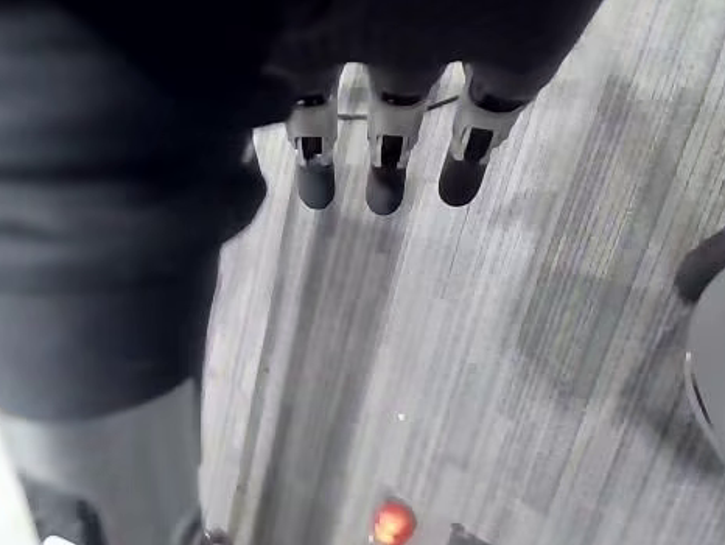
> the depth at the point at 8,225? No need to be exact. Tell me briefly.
Maybe 5 centimeters.
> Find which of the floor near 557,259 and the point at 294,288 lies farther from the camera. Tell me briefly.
Probably the point at 294,288.
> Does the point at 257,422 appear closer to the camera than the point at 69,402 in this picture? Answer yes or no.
no
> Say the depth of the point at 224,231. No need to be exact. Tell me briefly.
Roughly 6 centimeters.
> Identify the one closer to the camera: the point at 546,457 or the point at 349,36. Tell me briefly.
It's the point at 349,36.
